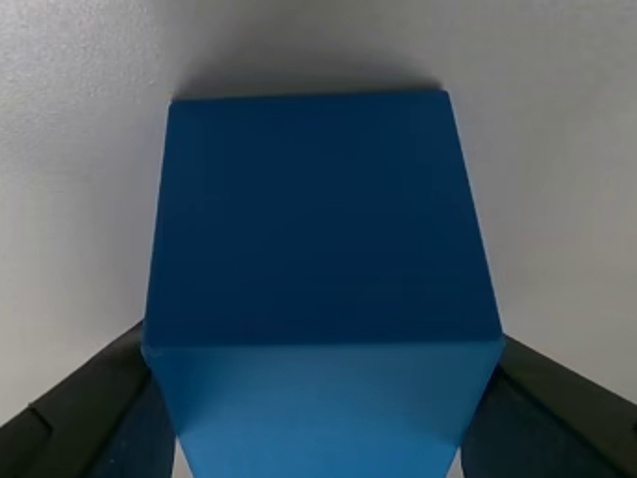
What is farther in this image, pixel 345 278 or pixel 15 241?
pixel 15 241

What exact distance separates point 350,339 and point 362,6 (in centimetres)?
3.9

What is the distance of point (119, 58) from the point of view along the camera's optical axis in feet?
0.285

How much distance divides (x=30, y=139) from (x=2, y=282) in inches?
1.53

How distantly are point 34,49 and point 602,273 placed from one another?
0.109m

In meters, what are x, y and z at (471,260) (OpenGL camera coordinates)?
(0.016, -0.002, -0.082)

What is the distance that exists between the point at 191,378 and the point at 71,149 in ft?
0.130

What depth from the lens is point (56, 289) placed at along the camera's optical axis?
0.419 feet

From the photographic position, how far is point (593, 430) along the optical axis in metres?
0.072

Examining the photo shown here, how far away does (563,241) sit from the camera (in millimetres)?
132

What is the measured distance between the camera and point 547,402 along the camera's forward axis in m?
0.078

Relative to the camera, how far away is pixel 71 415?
0.069 metres

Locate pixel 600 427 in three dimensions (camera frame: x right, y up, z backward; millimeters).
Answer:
(27, -18, -73)

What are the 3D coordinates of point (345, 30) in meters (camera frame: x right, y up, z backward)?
(0.003, 0.025, -0.088)

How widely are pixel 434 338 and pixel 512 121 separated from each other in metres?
0.042

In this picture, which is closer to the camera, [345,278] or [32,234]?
[345,278]

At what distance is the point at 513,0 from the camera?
3.45 inches

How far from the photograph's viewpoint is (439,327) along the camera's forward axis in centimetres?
7.7

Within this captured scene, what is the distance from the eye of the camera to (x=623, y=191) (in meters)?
0.122

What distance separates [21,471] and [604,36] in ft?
0.274
